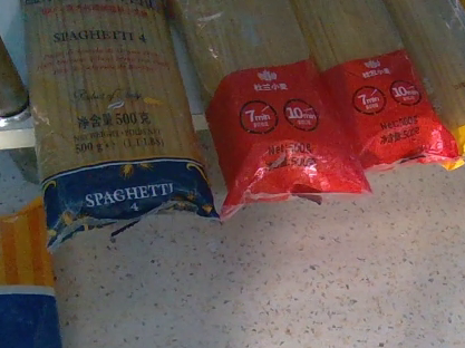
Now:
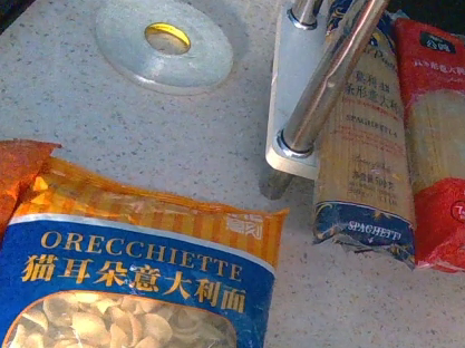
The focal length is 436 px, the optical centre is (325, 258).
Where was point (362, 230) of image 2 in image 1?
[111, 200]
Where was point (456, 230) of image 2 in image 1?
[253, 146]
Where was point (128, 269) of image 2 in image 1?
out of view
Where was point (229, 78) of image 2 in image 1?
out of view
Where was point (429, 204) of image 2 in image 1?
[220, 120]
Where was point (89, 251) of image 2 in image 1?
out of view
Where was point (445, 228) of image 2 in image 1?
[240, 147]
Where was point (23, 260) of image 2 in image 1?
out of view
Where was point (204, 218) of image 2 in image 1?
out of view
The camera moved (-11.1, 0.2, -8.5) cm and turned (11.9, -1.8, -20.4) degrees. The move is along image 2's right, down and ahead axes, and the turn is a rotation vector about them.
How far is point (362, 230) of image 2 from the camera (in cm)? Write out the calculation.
Match in image 1: (111, 200)
Lens distortion: small
Corrected for the turn = (111, 200) rotated by (-11.9, 1.8, 20.4) degrees = (149, 223)
Disparity in x = 149 - 362 = -213 px
Pixels from centre = 149 - 325 = -176 px
Depth = (focal length × move right - pixels from centre × move ahead) / disparity = (436 × (-11.1) - (-176) × (-8.5)) / (-213) = (-4839.6 - 1496) / (-213) = -6335.6 / (-213) = 29.7 cm
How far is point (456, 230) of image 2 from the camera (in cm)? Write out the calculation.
Match in image 1: (253, 146)
Lens distortion: small
Corrected for the turn = (253, 146) rotated by (-11.9, 1.8, 20.4) degrees = (295, 223)
Disparity in x = 295 - 456 = -161 px
Pixels from centre = 295 - 325 = -30 px
Depth = (focal length × move right - pixels from centre × move ahead) / disparity = (436 × (-11.1) - (-30) × (-8.5)) / (-161) = (-4839.6 - 255) / (-161) = -5094.6 / (-161) = 31.6 cm
